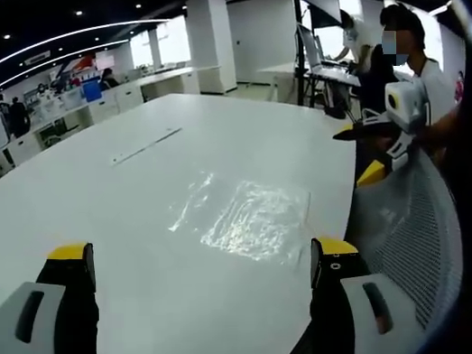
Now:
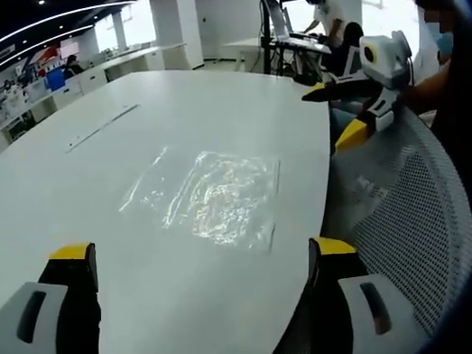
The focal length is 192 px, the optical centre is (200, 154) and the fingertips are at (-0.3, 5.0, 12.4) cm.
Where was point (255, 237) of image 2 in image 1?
[285, 257]
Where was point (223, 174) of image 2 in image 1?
[261, 202]
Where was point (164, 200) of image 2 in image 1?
[206, 221]
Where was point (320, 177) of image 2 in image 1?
[343, 208]
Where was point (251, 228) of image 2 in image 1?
[283, 249]
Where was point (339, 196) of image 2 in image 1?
[360, 226]
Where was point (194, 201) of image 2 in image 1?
[235, 225]
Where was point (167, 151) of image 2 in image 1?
[210, 177]
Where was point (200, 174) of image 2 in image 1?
[241, 201]
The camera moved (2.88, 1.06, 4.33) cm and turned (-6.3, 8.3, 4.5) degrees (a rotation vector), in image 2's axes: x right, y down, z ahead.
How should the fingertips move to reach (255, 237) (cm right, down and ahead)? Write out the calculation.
Same point in image 1: (285, 257)
Lens distortion: too large to triangulate
Estimated depth ≈ 21.0 cm
Right of the camera ≈ 6.6 cm
Down from the camera ≈ 10.0 cm
Offset = (right, down, depth) - fingertips = (6.6, 10.0, 21.0) - (-0.3, 5.0, 12.4) = (6.9, 5.0, 8.6) cm
Would closing now pinch that exact spot? no
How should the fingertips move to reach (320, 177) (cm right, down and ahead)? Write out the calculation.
Same point in image 1: (343, 208)
Lens distortion: too large to triangulate
Estimated depth ≈ 26.6 cm
Right of the camera ≈ 19.5 cm
Down from the camera ≈ 3.7 cm
Offset = (right, down, depth) - fingertips = (19.5, 3.7, 26.6) - (-0.3, 5.0, 12.4) = (19.8, -1.3, 14.2) cm
Would closing now pinch that exact spot? no
